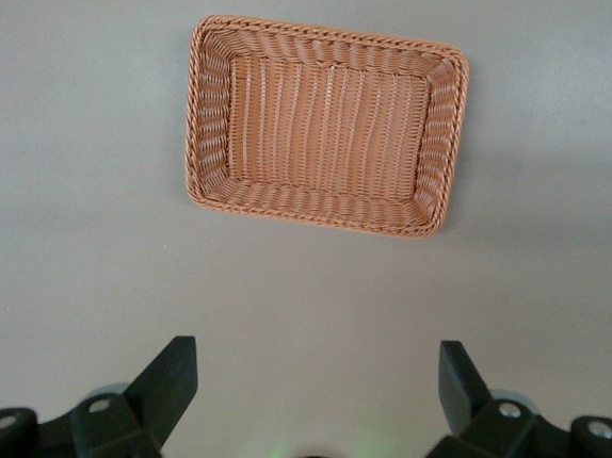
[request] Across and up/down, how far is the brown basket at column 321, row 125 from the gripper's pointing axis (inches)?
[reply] In gripper coordinates, pointing the fingers straight at the brown basket at column 321, row 125 calls for a shift of 0.9 inches left and 5.4 inches up.
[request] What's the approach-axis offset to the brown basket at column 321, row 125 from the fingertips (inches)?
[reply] Only counting the approach direction, the brown basket at column 321, row 125 is forward of the fingertip plane by 16.3 inches.
